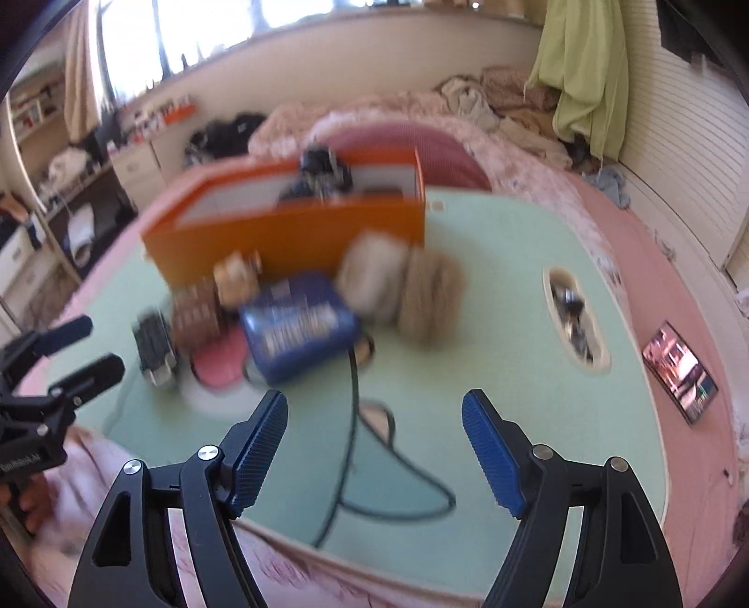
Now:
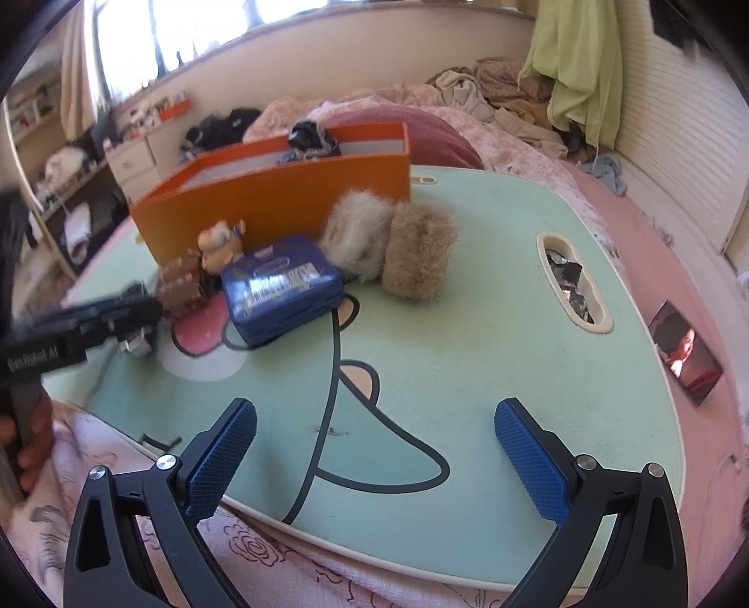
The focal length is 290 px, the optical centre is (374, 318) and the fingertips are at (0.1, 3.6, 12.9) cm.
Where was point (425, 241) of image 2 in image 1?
[439, 294]
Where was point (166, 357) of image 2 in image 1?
[187, 389]
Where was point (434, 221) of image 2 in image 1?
[448, 271]
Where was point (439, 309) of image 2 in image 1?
[450, 350]
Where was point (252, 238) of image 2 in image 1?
[267, 270]
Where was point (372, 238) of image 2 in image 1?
[388, 283]
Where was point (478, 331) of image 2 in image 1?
[484, 374]
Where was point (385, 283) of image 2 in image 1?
[400, 328]
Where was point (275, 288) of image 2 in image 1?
[294, 328]
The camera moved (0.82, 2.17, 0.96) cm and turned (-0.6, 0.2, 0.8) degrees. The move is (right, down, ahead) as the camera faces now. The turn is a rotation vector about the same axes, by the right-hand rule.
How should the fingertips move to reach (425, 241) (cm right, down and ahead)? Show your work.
In image 1: (439, 294)
Lens distortion: small
With the camera's turn undone = (439, 294) rotated by (0.6, -0.2, -0.8) degrees = (438, 290)
Disparity in y = 290 - 241 = 49 px
Pixels from centre = 290 - 318 = -28 px
Depth = (focal length * move down - pixels from centre * move ahead) / disparity = (290 * 2.17 - (-28) * 0.96) / 49 = (629.3 - (-26.88)) / 49 = 656.18 / 49 = 13.4 cm
Right of the camera ≈ 2.5 cm
Down from the camera ≈ -3.7 cm
From the fingertips = (right, down, depth) - fingertips = (2.5, -3.7, 13.4) - (0.1, 3.6, 12.9) = (2.4, -7.3, 0.5) cm
Would closing now pinch that exact spot? no
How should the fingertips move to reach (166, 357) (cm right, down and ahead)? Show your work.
In image 1: (187, 389)
Lens distortion: too large to triangulate
Depth ≈ 14.9 cm
Right of the camera ≈ -13.3 cm
Down from the camera ≈ 2.5 cm
From the fingertips = (right, down, depth) - fingertips = (-13.3, 2.5, 14.9) - (0.1, 3.6, 12.9) = (-13.4, -1.1, 2.0) cm
Would closing now pinch that exact spot? no
